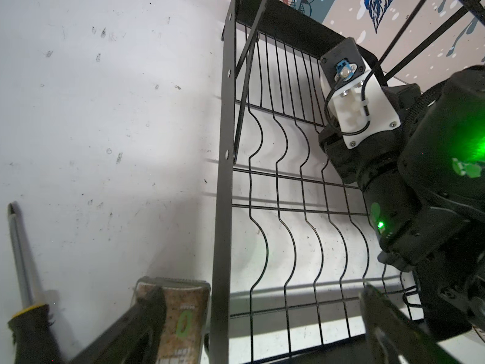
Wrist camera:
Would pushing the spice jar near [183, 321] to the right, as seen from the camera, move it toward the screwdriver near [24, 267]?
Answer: no
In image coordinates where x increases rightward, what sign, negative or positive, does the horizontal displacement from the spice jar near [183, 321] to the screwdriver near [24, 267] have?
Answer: negative
